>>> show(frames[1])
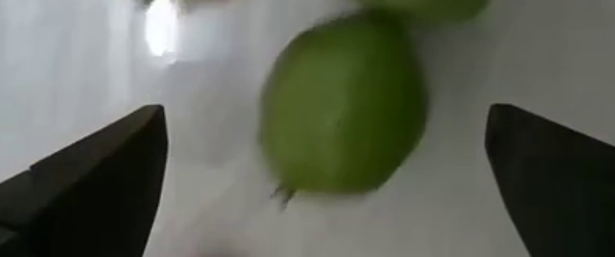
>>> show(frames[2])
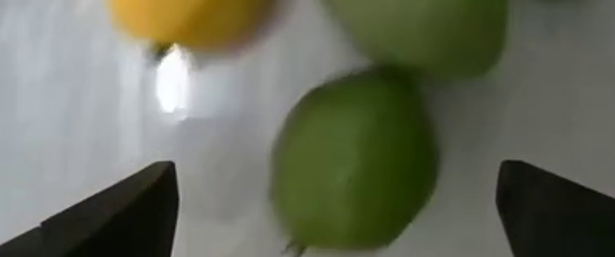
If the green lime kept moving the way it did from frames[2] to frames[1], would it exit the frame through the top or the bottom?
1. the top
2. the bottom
1

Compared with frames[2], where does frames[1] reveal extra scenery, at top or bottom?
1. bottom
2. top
1

